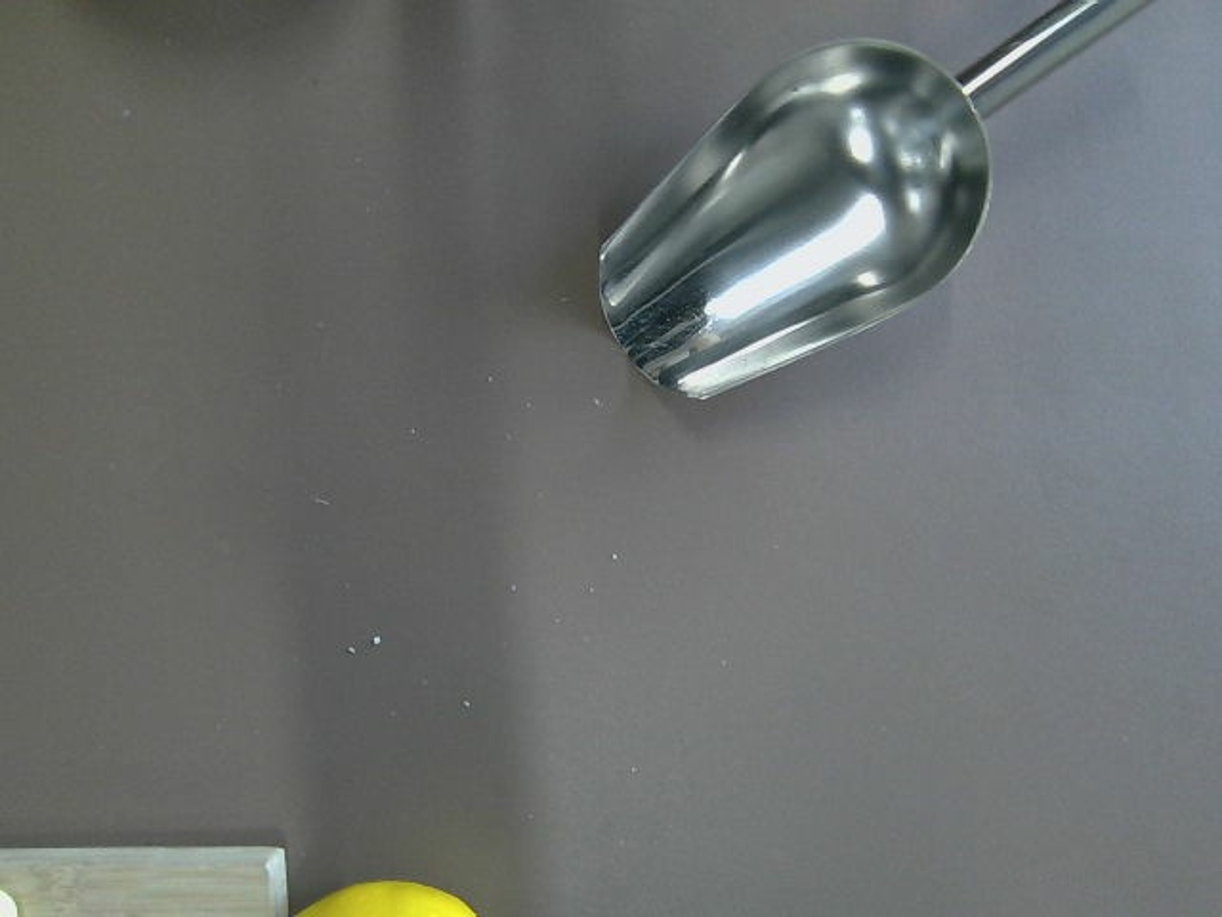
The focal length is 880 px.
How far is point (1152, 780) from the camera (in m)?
0.356
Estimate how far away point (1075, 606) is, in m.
0.355
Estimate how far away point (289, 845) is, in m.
0.363
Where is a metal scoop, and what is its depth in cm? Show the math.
Location: (833, 195)
Edges: (778, 69), (963, 254)
Size in pixels = sqrt((963 - 778)^2 + (254 - 69)^2) = 262 px
Physical size ≈ 9.4 cm
Distance from the camera = focal length * physical size / size in pixels = 880 * 9.4 / 262 = 31.6 cm
